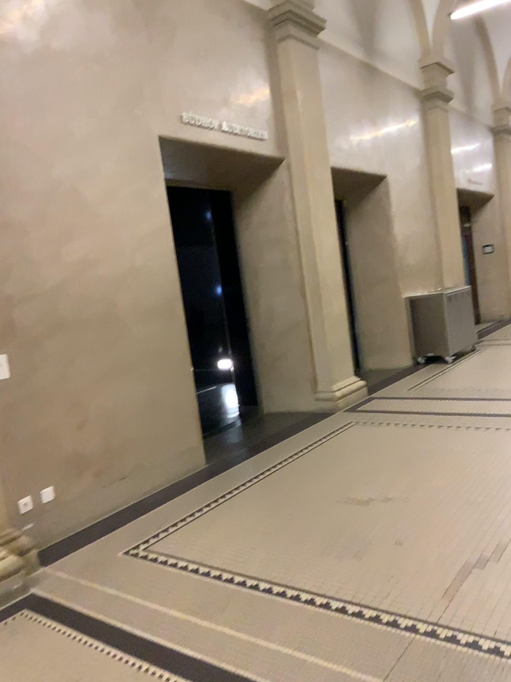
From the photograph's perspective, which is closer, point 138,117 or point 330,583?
point 330,583

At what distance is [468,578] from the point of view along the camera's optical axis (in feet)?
8.38

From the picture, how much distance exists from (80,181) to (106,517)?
2.34m

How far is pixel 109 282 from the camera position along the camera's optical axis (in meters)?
4.11

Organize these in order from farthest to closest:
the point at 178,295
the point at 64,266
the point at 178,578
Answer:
1. the point at 178,295
2. the point at 64,266
3. the point at 178,578

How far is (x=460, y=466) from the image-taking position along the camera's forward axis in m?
3.96

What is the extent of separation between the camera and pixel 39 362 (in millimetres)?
3619

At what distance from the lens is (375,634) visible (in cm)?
225

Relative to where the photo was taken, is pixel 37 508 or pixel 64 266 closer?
pixel 37 508

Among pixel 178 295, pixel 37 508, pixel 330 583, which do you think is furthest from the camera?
pixel 178 295

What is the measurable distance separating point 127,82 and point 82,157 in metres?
0.81

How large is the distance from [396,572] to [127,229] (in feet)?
9.77

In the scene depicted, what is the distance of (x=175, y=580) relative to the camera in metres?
2.87

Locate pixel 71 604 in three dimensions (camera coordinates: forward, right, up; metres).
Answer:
(2.76, -0.89, -1.32)

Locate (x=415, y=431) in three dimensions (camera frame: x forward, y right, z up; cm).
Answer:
(488, 138, -84)

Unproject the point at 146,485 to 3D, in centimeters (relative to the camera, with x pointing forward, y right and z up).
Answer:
(430, -82, -114)

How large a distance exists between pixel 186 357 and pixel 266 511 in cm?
157

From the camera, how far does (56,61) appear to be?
3832 millimetres

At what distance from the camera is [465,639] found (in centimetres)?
214

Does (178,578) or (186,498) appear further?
(186,498)

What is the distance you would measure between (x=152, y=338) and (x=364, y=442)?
197 cm

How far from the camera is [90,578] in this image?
3.01 metres

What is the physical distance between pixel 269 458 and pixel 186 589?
6.46 feet
